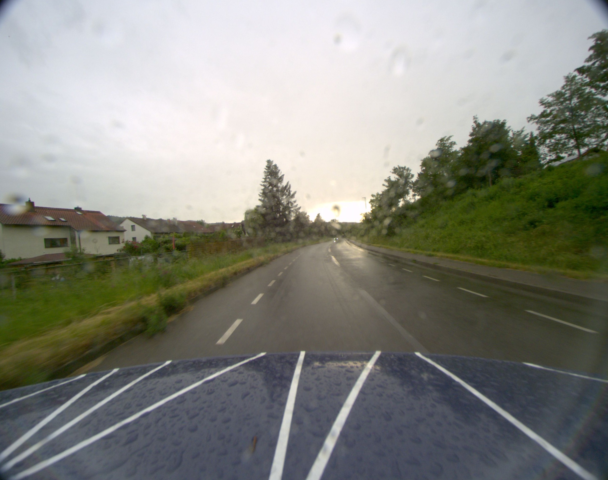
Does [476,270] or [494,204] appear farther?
[494,204]

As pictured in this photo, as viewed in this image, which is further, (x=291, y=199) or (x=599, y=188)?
(x=291, y=199)

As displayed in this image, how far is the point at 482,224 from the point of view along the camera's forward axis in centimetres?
1407

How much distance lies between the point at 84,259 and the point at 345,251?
72.9 ft

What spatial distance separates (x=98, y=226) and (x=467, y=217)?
4641 cm

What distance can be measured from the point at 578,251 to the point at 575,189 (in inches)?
172

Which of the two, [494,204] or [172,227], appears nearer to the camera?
[494,204]

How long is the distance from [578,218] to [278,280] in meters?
12.8

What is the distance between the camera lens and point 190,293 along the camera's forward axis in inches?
234

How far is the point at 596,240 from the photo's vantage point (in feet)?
26.2

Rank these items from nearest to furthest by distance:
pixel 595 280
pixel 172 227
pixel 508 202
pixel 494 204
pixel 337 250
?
1. pixel 595 280
2. pixel 508 202
3. pixel 494 204
4. pixel 337 250
5. pixel 172 227

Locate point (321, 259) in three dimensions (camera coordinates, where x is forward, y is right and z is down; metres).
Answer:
(16.43, 1.29, 1.43)

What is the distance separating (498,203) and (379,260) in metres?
8.92

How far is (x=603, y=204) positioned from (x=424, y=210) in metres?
20.3

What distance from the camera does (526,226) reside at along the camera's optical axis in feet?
35.1

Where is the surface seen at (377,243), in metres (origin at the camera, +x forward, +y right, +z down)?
(32.02, 10.49, 0.58)

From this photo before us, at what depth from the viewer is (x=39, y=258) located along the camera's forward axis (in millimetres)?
22750

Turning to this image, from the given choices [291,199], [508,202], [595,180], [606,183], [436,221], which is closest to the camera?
[606,183]

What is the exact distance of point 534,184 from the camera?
15.0 meters

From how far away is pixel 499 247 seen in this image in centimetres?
1061

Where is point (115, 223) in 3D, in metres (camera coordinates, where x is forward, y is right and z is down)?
(37.17, -31.50, -2.80)

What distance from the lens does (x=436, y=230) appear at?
18846mm

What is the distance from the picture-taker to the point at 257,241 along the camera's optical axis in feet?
99.4
